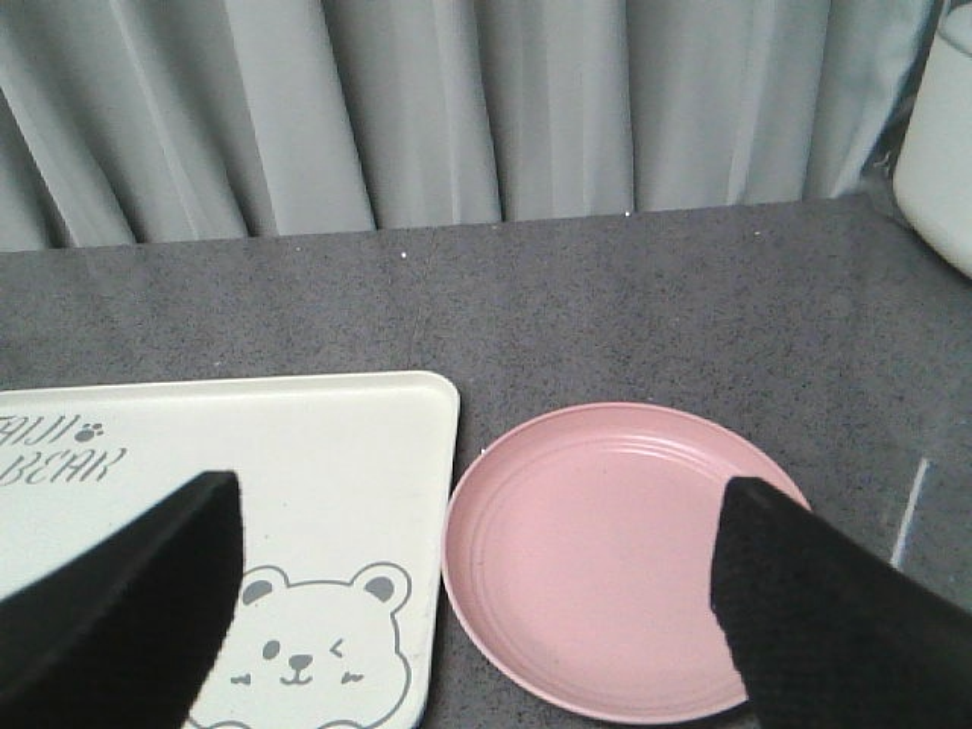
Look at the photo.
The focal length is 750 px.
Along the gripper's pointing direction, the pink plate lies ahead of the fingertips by 254 millimeters.
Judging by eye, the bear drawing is 392 millimeters from the camera.
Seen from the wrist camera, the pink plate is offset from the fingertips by 56 millimeters right.
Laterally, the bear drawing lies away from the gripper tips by 87 millimeters left.
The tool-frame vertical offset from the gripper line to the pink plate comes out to 191 millimeters down.
